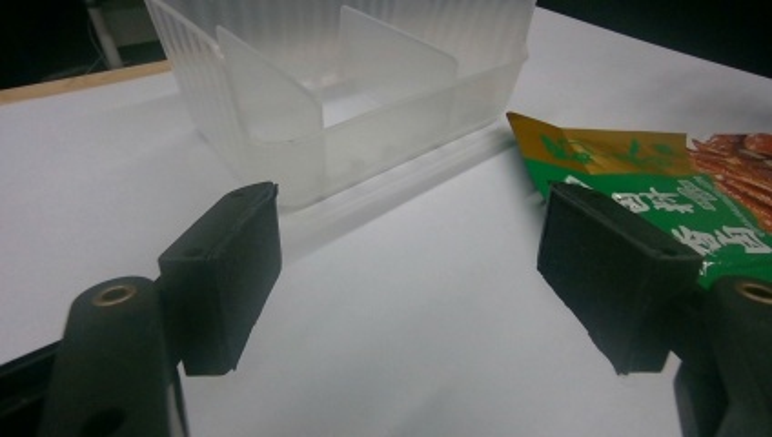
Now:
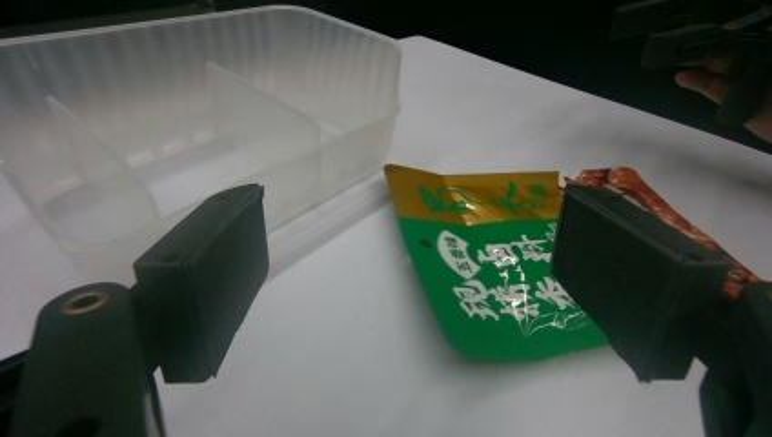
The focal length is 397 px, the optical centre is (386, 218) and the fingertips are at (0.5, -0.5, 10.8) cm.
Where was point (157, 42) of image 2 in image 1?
out of view
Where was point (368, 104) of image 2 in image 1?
[491, 52]
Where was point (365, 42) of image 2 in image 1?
out of view
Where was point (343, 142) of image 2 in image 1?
[475, 83]
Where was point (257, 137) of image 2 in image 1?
[384, 78]
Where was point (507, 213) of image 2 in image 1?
[632, 167]
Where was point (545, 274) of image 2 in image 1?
[679, 223]
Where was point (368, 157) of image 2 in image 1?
[491, 103]
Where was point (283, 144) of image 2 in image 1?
[412, 84]
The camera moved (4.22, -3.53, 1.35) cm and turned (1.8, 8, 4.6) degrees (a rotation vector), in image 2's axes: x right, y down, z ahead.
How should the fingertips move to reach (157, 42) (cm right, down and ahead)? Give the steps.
Match in image 1: out of view, so can't triangulate
Estimated depth ≈ 26.4 cm
Right of the camera ≈ -15.4 cm
Down from the camera ≈ -11.9 cm
From the fingertips = (right, down, depth) - fingertips = (-15.4, -11.9, 26.4) - (0.5, -0.5, 10.8) = (-15.9, -11.4, 15.6) cm
Between the fingers? no
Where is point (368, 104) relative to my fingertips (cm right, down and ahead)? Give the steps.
Match in image 1: (491, 52)
Lens distortion: small
Without the rotation = (491, 52) rotated by (-1.8, -8, -4.6) degrees = (420, 65)
Parallax in x = 420 - 368 = 52 px
Pixels from centre = 420 - 386 = 34 px
Depth = (focal length * move right - pixels from centre * move ahead) / parallax = (397 * 4.22 - 34 * 1.35) / 52 = (1675.34 - 45.9) / 52 = 1629.44 / 52 = 31.3 cm
Right of the camera = (x - centre x) * depth / focal length = (368 - 386) * 31.3 / 397 = -1.4 cm
Down from the camera = (y - centre y) * depth / focal length = (104 - 218) * 31.3 / 397 = -9.0 cm
From the fingertips = (right, down, depth) - fingertips = (-1.4, -9.0, 31.3) - (0.5, -0.5, 10.8) = (-1.9, -8.5, 20.5) cm
Between the fingers? no
